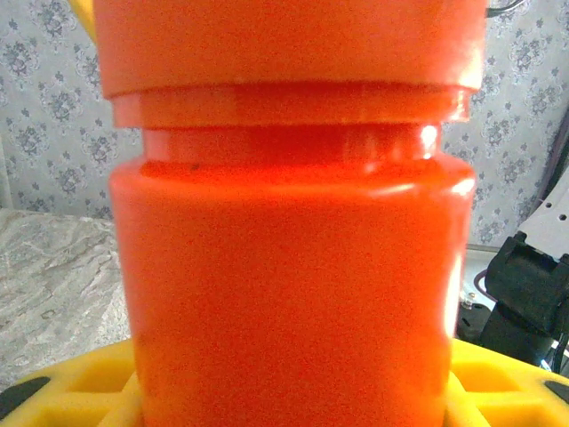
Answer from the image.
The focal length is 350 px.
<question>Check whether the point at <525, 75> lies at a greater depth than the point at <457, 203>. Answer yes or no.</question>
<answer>yes</answer>
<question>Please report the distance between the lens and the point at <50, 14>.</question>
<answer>51.9 cm</answer>
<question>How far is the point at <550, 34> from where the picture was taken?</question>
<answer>56.7 cm</answer>
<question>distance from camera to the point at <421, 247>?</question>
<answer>4.9 cm</answer>
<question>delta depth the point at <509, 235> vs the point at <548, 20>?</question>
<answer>14.4 cm</answer>
